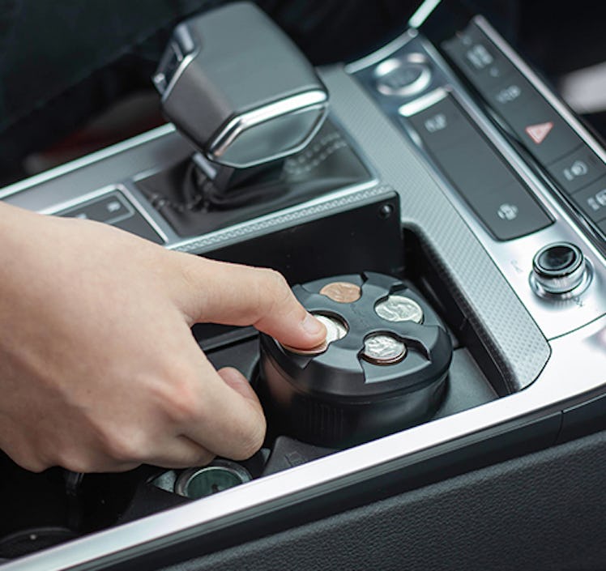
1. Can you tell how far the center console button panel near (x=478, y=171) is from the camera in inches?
27.4 inches
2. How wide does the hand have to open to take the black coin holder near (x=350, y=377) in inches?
3.2 inches
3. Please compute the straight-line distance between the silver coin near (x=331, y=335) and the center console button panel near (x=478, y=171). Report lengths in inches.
5.4 inches
